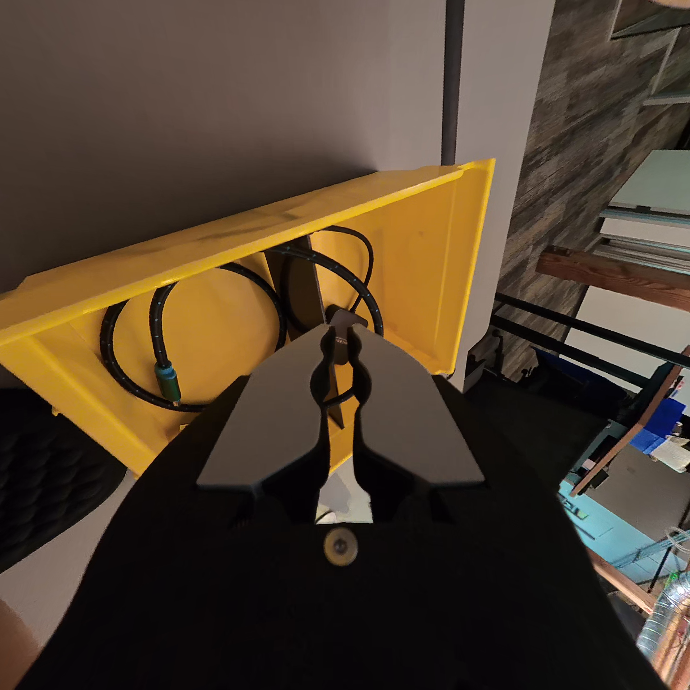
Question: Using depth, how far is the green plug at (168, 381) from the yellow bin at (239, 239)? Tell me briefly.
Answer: 13.3cm

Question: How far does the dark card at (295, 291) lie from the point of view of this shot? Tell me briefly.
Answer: Maybe 21.5cm.

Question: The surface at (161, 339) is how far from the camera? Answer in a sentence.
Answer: That's 18.8cm.

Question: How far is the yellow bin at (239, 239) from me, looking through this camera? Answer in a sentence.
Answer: The camera is 13.0cm from the yellow bin at (239, 239).

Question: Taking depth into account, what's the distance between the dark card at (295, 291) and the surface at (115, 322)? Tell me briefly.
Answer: ~11.6cm

